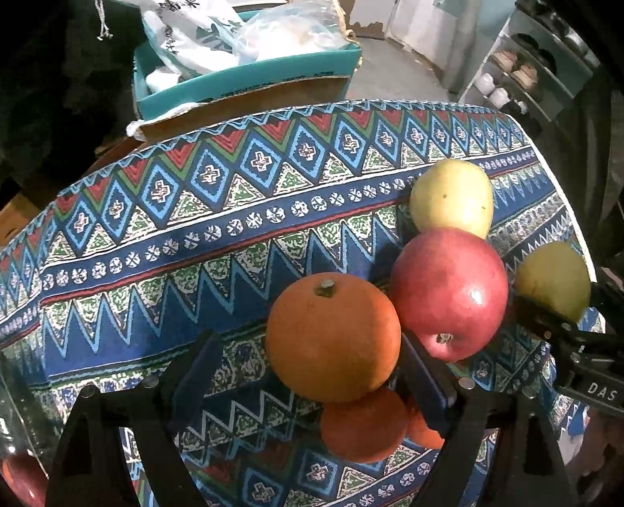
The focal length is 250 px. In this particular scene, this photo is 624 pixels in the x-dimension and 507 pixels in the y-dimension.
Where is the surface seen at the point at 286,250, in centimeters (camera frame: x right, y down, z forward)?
(-1.6, -0.2, 15.4)

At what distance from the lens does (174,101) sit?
0.775 ft

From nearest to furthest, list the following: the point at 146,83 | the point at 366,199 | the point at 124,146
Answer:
the point at 366,199 < the point at 146,83 < the point at 124,146

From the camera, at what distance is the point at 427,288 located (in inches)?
3.95

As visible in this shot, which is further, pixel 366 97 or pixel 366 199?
pixel 366 97

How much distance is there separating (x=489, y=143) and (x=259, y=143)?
0.272 meters

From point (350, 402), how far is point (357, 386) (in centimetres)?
1.8

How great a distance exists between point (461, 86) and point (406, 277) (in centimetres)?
142.6

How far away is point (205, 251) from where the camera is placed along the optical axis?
0.468 feet

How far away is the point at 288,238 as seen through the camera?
15.7 centimetres

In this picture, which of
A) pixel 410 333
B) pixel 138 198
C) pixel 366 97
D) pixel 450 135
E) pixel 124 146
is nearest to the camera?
pixel 410 333

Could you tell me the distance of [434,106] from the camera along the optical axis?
0.210 metres

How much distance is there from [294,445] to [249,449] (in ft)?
0.087

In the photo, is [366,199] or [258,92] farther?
[258,92]

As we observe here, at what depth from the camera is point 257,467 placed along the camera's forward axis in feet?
0.331

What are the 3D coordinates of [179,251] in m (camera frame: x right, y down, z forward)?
(-0.082, -0.002, 0.138)

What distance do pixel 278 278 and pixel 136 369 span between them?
0.106 meters

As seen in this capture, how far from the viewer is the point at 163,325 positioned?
12.1 centimetres

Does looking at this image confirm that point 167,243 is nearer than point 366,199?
Yes

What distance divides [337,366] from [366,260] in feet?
0.292

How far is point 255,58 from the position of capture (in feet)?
0.914

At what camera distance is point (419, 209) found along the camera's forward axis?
142mm

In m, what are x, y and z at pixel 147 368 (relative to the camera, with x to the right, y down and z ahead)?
(-0.094, 0.065, 0.107)
